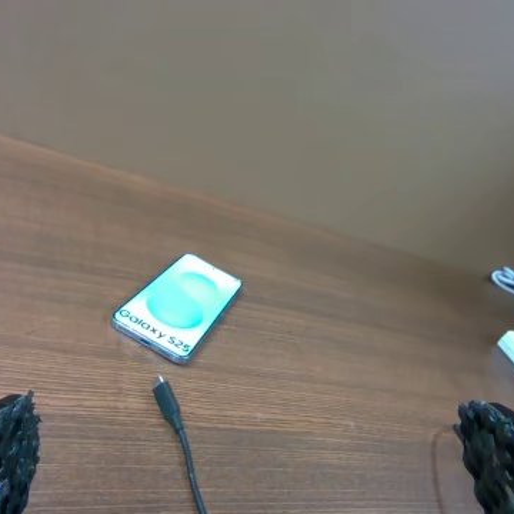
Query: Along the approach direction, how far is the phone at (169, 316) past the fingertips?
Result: Along the tool axis, the phone at (169, 316) sits beyond the tool tip by 25.5 cm.
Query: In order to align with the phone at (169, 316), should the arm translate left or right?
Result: Horizontally, the phone at (169, 316) is offset from the gripper to the left.
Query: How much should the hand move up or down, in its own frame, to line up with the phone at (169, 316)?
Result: The gripper's vertical error to the phone at (169, 316), expressed in its own frame, is 14.1 cm down.
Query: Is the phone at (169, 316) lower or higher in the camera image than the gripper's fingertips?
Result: The phone at (169, 316) is higher in the camera image.
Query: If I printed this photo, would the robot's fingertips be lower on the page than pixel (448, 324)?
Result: Yes.
